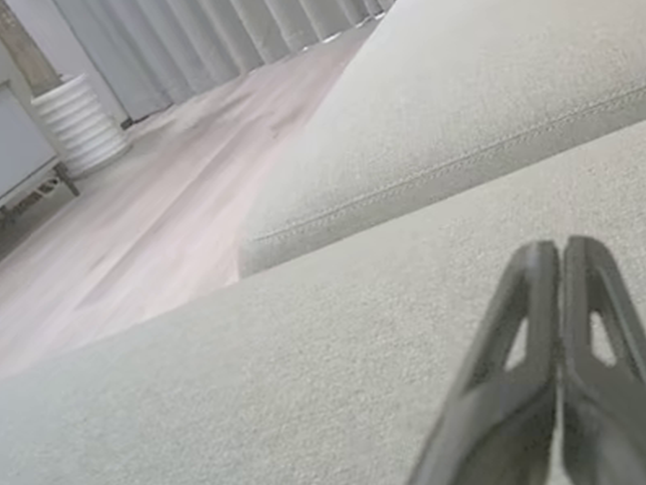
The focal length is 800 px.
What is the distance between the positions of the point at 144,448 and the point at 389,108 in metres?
0.48

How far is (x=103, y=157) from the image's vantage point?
373.4 cm

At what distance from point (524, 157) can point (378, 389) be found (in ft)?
1.25

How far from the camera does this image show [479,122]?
0.69 m

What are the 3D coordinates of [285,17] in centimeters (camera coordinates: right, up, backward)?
(-17.2, 108.6, -401.6)

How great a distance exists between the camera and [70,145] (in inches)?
143.52

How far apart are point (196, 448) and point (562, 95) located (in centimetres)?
42.8

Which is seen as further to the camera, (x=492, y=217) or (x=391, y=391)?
(x=492, y=217)

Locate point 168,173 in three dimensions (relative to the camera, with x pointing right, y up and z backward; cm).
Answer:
(-50.8, 24.2, -300.8)

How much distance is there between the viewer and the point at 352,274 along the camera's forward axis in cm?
46.3

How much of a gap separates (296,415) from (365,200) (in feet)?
1.28

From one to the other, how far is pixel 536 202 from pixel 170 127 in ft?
11.41

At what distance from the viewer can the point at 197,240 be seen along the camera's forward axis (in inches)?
83.14

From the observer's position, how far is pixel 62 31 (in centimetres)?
419.6

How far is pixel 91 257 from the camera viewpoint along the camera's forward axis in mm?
2476

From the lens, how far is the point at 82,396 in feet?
1.74

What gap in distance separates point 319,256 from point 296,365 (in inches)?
5.52

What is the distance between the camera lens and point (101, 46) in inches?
171.41

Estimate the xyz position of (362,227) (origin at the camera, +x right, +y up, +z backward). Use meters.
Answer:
(0.035, 0.014, -0.737)
